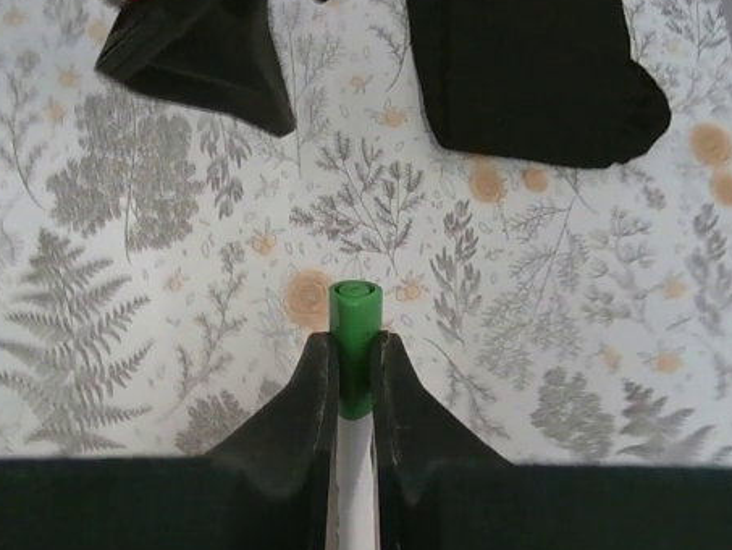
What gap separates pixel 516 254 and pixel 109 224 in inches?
11.50

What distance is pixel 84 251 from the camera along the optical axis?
0.431 metres

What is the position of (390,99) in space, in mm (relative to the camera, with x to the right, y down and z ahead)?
(19, -138, 496)

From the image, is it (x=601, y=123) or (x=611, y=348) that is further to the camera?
(x=601, y=123)

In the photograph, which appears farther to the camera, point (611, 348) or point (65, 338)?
point (611, 348)

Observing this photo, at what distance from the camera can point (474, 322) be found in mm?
451

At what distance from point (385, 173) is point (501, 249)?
103 mm

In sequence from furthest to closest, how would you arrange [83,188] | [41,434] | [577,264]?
[577,264], [83,188], [41,434]

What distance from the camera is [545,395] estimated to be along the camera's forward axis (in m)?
0.442

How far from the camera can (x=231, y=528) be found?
1.54 inches

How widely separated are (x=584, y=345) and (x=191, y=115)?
333mm

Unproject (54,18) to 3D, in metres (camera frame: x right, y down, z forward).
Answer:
(-0.240, -0.197, 0.481)

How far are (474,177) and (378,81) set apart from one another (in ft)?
0.352

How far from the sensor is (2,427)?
393 mm

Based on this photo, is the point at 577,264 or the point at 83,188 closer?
the point at 83,188

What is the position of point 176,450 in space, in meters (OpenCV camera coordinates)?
(-0.119, 0.111, 0.402)

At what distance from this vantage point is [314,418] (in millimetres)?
94

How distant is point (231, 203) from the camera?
45.5cm

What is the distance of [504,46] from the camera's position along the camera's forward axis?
0.501m

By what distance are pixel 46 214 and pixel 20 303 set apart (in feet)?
0.210

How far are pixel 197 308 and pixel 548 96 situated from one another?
0.309m

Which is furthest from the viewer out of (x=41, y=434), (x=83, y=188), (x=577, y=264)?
(x=577, y=264)

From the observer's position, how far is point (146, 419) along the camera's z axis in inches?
15.94
